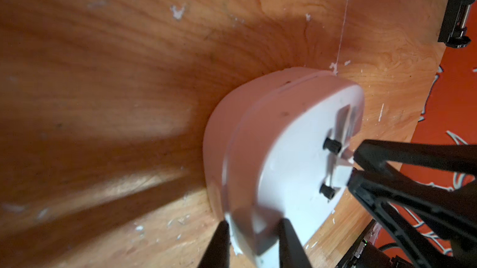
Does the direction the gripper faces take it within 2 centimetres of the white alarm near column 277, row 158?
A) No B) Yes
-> A
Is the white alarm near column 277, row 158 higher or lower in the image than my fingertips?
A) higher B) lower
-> A
